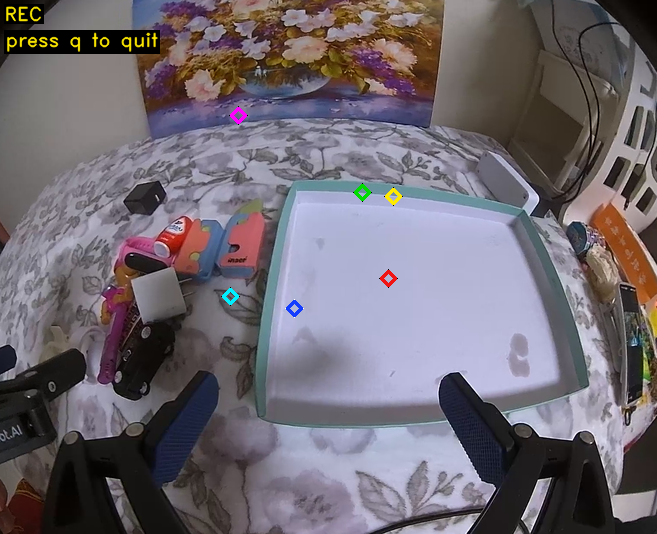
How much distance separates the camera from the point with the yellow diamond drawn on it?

roughly 28.5 centimetres

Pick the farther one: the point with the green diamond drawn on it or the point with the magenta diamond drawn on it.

the point with the magenta diamond drawn on it

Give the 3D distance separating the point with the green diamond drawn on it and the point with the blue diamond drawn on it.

roughly 14.8 centimetres

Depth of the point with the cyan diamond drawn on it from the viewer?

roughly 22.6 centimetres

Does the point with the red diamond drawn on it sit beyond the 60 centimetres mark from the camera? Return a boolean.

false

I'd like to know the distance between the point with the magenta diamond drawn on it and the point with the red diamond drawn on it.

roughly 44.3 centimetres

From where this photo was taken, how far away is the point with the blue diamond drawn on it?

roughly 21.7 centimetres

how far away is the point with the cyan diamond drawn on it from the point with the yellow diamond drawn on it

roughly 19.9 centimetres

